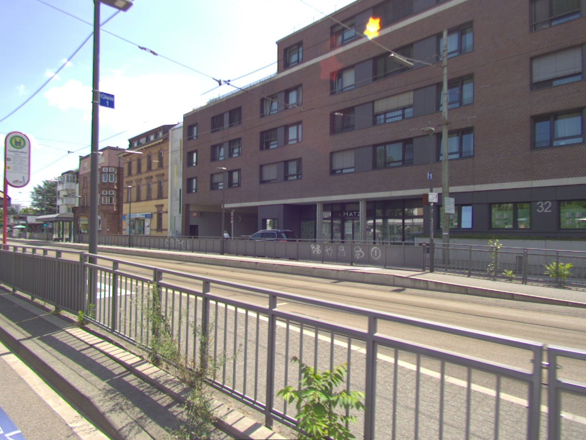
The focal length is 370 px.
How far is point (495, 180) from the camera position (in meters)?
19.9

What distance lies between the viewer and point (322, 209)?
1119 inches

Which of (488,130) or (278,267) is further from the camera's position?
(488,130)

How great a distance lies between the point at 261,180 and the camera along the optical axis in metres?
32.3

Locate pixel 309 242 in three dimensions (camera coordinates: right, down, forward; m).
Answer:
(0.70, 0.97, 15.95)

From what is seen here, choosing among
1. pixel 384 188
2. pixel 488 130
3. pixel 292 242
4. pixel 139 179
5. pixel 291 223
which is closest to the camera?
pixel 292 242

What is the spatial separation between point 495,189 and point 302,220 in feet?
50.1

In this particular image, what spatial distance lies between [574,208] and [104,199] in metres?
57.7

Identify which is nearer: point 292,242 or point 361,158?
point 292,242

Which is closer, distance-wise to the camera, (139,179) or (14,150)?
(14,150)

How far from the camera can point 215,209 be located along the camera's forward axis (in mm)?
43639

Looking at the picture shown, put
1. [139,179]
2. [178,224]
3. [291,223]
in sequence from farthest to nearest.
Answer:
[139,179] → [178,224] → [291,223]

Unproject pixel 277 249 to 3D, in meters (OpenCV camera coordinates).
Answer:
(-0.77, 1.36, 17.17)

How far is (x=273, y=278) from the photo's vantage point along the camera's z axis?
12351mm

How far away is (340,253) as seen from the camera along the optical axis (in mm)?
14819

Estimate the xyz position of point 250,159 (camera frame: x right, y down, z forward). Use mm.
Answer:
(-3874, -5346, 33137)

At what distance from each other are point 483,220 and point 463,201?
143 cm

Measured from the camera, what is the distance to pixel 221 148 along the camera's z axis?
37.2 meters

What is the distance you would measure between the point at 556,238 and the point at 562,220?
1.57 m

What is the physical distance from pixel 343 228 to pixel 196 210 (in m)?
20.0

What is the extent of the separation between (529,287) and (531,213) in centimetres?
1150

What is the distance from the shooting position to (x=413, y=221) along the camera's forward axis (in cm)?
2524

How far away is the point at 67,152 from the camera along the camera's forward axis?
17.9 metres
